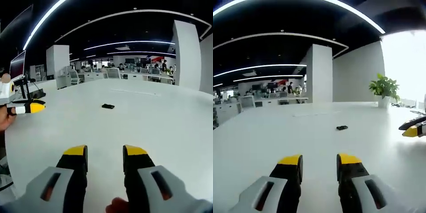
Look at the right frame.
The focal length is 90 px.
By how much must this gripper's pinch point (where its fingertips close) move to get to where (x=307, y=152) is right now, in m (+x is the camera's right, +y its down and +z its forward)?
(-0.019, 0.047, 0.067)

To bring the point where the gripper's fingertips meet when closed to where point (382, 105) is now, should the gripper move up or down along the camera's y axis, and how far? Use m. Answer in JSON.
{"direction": "up", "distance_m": 0.069}

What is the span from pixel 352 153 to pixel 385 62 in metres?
2.57

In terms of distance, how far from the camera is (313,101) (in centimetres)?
266.0

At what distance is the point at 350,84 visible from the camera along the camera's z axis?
285.5 cm

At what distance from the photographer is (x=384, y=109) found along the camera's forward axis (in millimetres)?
708

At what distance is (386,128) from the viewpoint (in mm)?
297

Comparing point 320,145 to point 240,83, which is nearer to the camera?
point 320,145

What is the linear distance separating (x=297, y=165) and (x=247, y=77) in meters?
6.09

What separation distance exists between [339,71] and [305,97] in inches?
62.73

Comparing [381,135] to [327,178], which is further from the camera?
[381,135]

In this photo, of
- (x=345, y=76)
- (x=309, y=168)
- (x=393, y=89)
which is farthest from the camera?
(x=345, y=76)

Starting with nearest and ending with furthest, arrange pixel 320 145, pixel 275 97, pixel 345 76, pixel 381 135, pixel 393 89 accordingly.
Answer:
pixel 320 145, pixel 381 135, pixel 393 89, pixel 345 76, pixel 275 97

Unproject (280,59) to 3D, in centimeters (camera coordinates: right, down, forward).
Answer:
(-166.6, -208.2, 346.9)

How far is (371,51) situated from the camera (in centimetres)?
197.5

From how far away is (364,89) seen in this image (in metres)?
2.41

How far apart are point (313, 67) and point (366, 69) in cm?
149.0

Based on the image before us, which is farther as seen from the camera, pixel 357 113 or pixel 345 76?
pixel 345 76

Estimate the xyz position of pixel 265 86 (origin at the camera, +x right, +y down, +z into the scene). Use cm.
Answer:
(-286.4, -110.0, 429.7)

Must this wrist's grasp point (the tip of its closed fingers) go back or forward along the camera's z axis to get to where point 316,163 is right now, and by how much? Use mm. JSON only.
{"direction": "forward", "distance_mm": 33}

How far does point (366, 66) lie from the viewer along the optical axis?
2225mm

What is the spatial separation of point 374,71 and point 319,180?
8.668ft

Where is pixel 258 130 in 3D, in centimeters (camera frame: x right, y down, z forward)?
(-22.6, 8.7, 28.9)

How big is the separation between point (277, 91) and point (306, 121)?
14.210 feet

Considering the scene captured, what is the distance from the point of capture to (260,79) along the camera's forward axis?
4.54 m

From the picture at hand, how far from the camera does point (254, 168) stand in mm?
113

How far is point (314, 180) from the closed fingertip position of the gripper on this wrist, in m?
0.06
